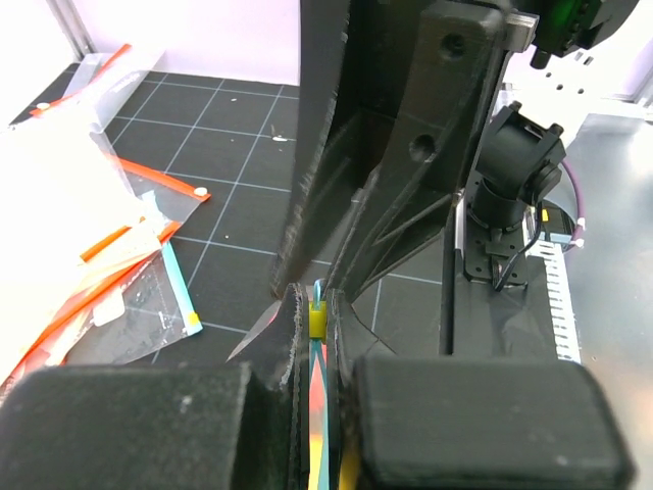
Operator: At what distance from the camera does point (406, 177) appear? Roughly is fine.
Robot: 6 in.
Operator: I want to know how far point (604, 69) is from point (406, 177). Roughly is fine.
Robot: 13 in.
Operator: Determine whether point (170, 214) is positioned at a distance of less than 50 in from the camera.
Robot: Yes.
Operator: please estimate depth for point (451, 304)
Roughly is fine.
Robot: 18 in.
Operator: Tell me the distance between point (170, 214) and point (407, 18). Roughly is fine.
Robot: 18 in.
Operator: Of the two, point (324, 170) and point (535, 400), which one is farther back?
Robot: Point (324, 170).
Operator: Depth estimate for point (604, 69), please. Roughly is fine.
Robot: 14 in.
